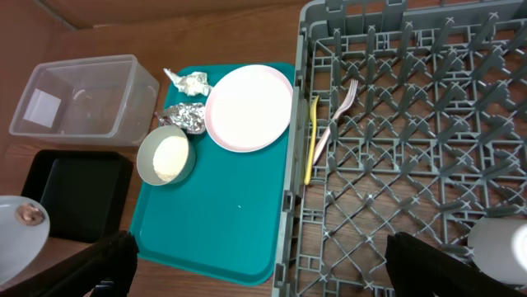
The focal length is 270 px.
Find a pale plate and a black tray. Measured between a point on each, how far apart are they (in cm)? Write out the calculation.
Pale plate: pixel (248, 107), depth ≈ 53.9 cm
Black tray: pixel (77, 181), depth ≈ 62.3 cm
Difference in the image plane ≈ 43.5 cm
Depth difference = 62.3 − 53.9 = 8.4 cm
Total distance = √(difference in the image plane² + depth difference²) = √(43.5² + 8.4²) = 44.3 cm
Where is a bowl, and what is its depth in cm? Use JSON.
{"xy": [167, 131], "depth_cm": 54.2}
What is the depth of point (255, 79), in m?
0.55
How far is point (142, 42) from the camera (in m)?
0.71
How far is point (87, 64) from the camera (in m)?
0.61
